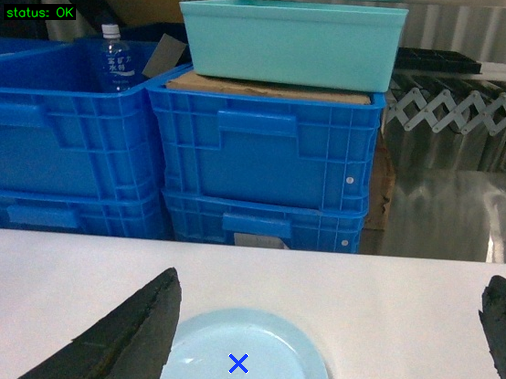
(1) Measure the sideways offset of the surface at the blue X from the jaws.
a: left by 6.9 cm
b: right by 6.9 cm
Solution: a
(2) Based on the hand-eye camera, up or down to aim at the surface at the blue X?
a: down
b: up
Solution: a
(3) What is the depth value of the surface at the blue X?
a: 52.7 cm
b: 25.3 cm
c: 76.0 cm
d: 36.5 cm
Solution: d
